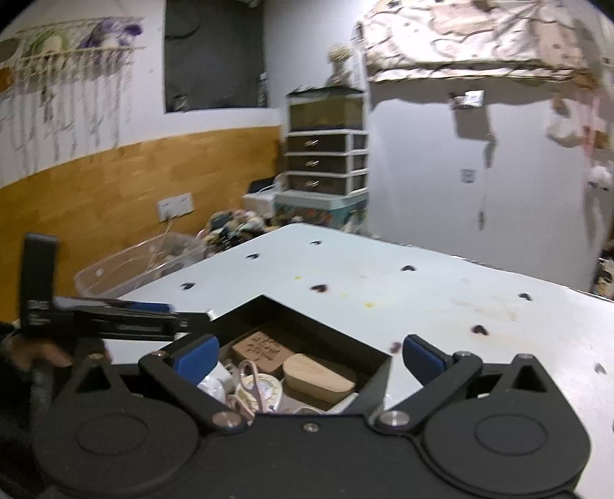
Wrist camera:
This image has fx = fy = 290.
Query: Which object, the black open box at pixel (317, 326) or the spot at pixel (413, 121), has more distance to the camera?
Options: the black open box at pixel (317, 326) | the spot at pixel (413, 121)
Result: the spot at pixel (413, 121)
Query: Which object, the carved brown wooden block at pixel (265, 351) or the spot at pixel (515, 71), has more distance to the camera?
Options: the carved brown wooden block at pixel (265, 351) | the spot at pixel (515, 71)
Result: the spot at pixel (515, 71)
Query: Which object, the round tape roll at pixel (259, 388) or the spot at pixel (256, 319), has more distance to the camera?
Options: the spot at pixel (256, 319) | the round tape roll at pixel (259, 388)
Result: the spot at pixel (256, 319)
Query: Which object, the spot at pixel (88, 366) or the spot at pixel (350, 370), has more distance to the camera?
Options: the spot at pixel (88, 366) | the spot at pixel (350, 370)
Result: the spot at pixel (350, 370)
Query: Could you tell me how far apart the spot at pixel (350, 370) and the carved brown wooden block at pixel (265, 351) really are?
Options: 7.2 centimeters | 11.0 centimeters
Result: 11.0 centimeters
